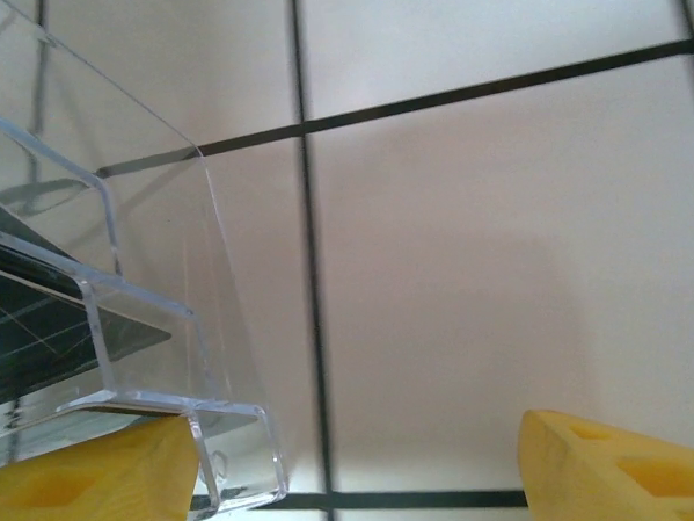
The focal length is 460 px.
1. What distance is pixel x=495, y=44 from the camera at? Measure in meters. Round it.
Approximately 0.12 m.
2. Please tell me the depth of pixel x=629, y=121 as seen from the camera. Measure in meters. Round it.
0.11 m.
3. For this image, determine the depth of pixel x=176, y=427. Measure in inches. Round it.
3 in or so.
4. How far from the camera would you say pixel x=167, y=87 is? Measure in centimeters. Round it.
I'd estimate 15 cm.
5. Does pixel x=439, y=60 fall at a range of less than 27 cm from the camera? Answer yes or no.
Yes
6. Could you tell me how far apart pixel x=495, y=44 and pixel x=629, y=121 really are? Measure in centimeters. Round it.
~4 cm
